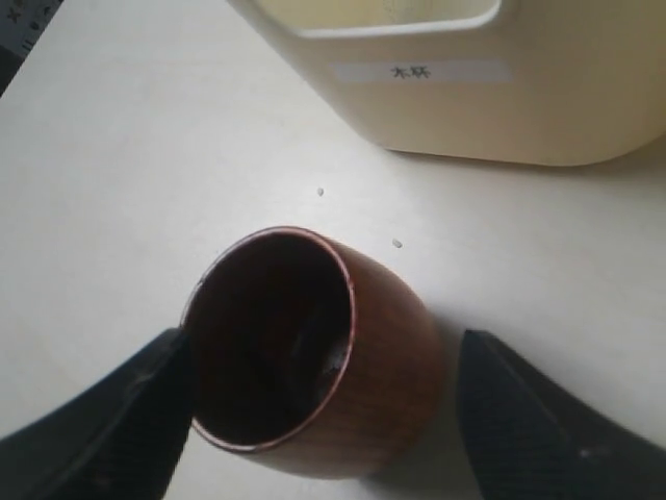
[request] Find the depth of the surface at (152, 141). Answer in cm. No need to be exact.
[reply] 37
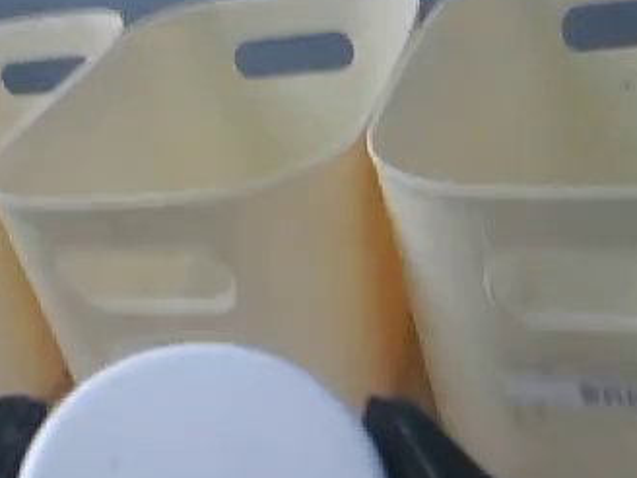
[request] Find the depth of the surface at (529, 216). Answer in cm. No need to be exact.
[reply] 32
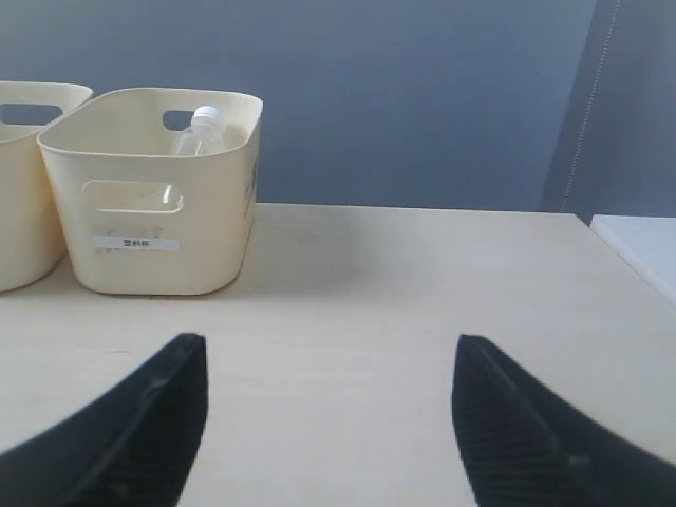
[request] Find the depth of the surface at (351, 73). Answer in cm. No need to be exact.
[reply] 90
